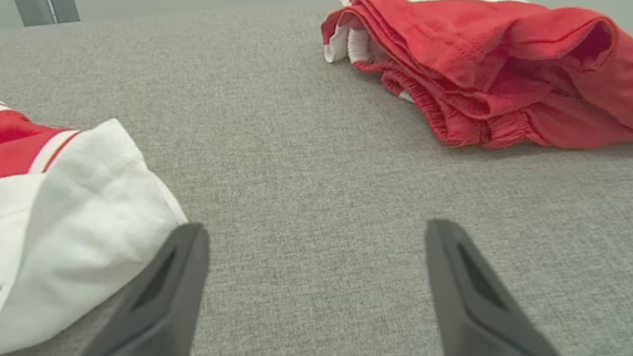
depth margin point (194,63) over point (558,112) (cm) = 6.7
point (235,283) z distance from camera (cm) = 20.7
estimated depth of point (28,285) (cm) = 16.3
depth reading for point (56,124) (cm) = 28.2
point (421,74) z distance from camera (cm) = 27.8
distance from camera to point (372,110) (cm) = 30.1
